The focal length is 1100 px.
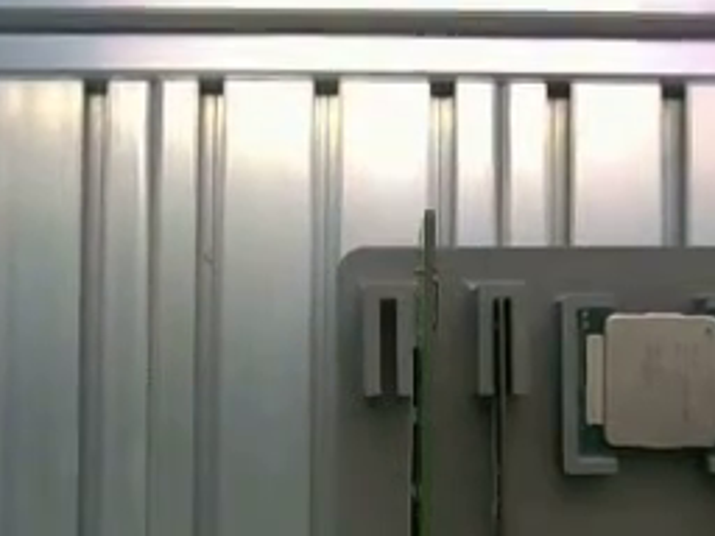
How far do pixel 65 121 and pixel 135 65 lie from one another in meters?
0.031

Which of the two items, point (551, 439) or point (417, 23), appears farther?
point (417, 23)

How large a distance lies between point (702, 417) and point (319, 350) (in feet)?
0.420

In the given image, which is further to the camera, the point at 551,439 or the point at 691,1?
the point at 691,1

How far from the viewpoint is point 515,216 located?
38.0 cm

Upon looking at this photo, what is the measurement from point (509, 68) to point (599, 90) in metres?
0.032

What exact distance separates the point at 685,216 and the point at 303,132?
0.135m

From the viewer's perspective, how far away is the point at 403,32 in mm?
392

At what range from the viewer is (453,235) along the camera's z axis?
38.0 centimetres

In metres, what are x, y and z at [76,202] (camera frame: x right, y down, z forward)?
(-0.096, -0.022, 0.382)

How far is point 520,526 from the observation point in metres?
0.358

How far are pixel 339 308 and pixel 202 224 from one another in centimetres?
5.7

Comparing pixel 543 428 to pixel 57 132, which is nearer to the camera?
pixel 543 428

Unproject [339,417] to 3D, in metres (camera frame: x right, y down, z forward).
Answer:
(-0.006, 0.051, 0.369)

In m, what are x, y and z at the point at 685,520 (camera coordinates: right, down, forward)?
(0.109, 0.084, 0.358)

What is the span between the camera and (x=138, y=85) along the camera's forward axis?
38.7 cm

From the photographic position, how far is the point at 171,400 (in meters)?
0.375

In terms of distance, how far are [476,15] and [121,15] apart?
12.3 centimetres

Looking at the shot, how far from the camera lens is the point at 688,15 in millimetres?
389

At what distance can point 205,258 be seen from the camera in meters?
0.383

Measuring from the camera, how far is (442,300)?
1.206 feet
